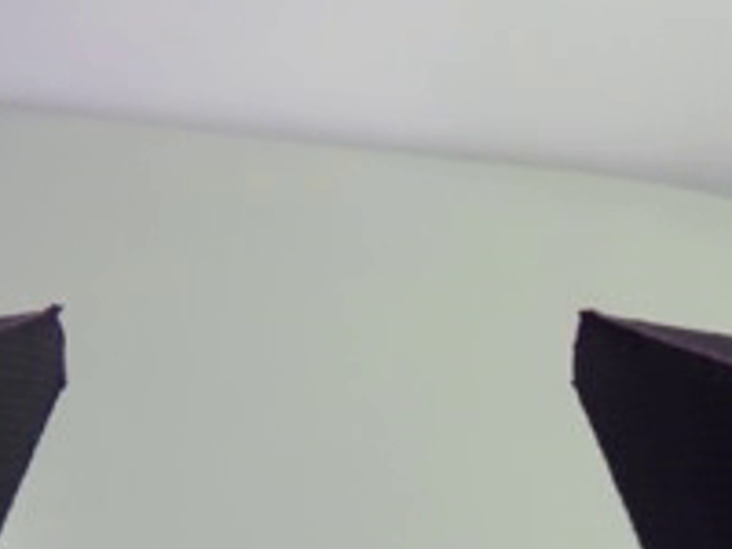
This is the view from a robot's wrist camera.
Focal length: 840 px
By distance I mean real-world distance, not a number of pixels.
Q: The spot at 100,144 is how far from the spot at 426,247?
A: 12.8 inches
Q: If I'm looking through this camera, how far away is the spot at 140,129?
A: 30.4 inches
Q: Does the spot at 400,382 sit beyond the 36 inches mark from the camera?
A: no
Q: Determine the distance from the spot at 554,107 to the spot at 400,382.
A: 14.4 inches
